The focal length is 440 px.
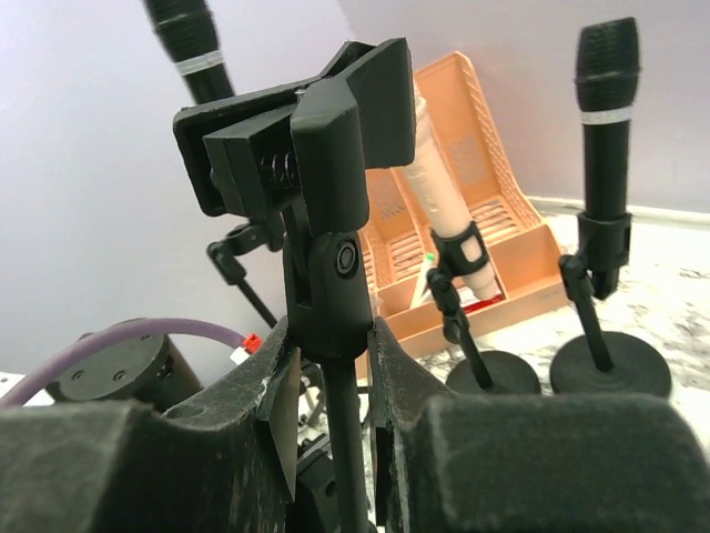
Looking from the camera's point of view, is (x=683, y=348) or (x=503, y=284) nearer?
(x=683, y=348)

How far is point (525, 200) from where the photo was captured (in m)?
0.615

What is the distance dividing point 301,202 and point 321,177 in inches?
0.75

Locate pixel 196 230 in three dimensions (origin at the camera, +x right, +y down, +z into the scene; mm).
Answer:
(-274, -67, 736)

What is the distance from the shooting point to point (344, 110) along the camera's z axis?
0.306 feet

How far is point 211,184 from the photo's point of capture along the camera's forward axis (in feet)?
0.391

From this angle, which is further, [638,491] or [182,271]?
[182,271]

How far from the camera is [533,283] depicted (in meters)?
0.608

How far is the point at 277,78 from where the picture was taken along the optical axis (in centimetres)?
75.5

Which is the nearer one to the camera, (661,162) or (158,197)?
(661,162)

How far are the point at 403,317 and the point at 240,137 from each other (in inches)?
19.93

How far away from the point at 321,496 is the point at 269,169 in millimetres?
175

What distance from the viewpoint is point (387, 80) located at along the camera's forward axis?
0.429ft

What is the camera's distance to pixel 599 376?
443mm

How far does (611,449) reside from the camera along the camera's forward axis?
0.103 feet

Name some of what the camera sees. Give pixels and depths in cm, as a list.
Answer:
- spring clip [301,133]: 9.2 cm

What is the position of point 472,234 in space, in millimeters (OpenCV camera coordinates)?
(102, -31, 391)

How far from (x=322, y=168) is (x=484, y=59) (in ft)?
2.199
